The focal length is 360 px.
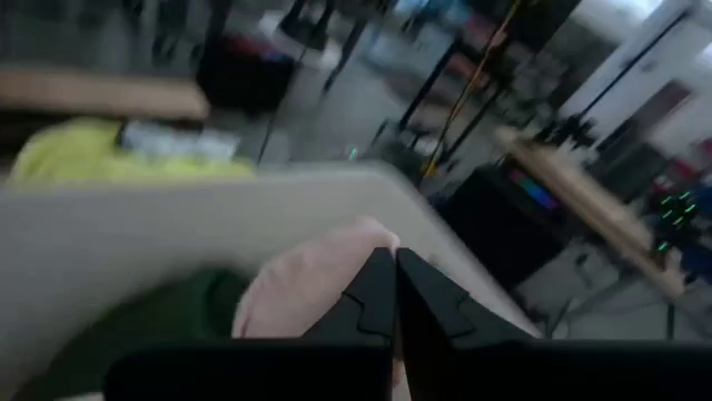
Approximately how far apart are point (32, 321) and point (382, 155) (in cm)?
245.0

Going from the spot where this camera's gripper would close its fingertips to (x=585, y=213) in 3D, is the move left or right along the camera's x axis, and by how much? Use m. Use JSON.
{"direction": "right", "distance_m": 1.214}

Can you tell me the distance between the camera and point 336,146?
237.2cm

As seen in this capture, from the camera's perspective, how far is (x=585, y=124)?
246.9 centimetres

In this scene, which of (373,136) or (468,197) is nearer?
(468,197)

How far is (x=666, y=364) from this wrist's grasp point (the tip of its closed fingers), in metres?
0.08

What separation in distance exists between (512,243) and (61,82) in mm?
1951

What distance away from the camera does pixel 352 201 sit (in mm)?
383

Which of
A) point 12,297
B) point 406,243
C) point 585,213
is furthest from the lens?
point 585,213

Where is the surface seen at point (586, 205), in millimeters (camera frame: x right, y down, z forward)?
(1229, 17, 1929)

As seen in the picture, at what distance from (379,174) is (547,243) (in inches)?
69.58

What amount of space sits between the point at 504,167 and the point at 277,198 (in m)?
2.11

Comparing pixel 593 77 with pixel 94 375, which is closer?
pixel 94 375

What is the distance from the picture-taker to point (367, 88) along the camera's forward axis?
346.8 centimetres

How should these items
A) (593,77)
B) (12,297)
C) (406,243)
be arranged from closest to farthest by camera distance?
(12,297)
(406,243)
(593,77)

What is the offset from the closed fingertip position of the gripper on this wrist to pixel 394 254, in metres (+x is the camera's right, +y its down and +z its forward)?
(0.000, -0.004, -0.006)

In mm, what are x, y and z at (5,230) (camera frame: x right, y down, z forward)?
(-189, 15, 191)

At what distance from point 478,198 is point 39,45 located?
2.27 metres

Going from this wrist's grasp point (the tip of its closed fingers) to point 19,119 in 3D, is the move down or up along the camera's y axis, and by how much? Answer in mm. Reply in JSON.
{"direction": "up", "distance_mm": 120}

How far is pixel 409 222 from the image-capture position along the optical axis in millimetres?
382

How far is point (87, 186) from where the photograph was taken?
0.21 metres

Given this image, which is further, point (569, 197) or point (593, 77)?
point (593, 77)

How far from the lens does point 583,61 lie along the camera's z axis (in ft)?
8.75

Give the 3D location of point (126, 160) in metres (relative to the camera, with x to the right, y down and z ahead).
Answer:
(-0.280, -0.050, 0.432)

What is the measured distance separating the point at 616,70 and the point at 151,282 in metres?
3.23

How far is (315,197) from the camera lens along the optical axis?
1.122 ft

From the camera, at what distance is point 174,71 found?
6.654 feet
